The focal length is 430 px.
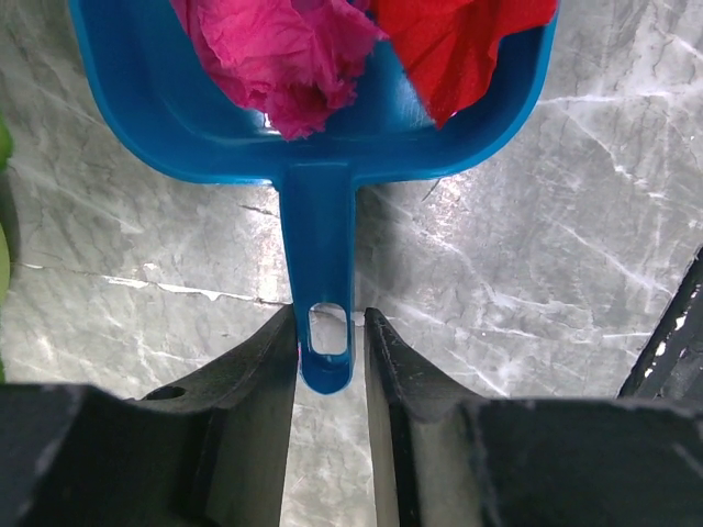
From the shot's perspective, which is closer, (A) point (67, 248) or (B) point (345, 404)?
(A) point (67, 248)

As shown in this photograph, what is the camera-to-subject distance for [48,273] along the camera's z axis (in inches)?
6.39

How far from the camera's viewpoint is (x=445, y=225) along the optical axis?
148 mm

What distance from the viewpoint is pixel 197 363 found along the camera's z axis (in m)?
0.18

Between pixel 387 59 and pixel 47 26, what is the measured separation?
0.328ft

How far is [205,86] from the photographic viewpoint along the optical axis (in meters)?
0.12

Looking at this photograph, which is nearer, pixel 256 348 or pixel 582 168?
pixel 256 348

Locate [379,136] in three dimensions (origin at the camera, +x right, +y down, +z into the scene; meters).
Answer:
(0.009, -0.038, 0.127)

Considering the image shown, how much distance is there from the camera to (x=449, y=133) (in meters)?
0.12

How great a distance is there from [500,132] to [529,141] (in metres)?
0.03

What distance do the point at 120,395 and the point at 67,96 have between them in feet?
0.41

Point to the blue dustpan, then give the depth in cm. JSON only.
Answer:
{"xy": [319, 187], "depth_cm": 11.3}

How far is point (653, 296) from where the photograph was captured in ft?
0.52

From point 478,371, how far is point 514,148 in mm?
90

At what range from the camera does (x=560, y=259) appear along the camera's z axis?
0.499 ft

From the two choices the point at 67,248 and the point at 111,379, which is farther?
the point at 111,379

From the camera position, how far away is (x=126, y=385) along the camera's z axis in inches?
7.34

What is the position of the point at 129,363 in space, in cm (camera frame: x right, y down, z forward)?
(-9.4, 4.1, 18.1)
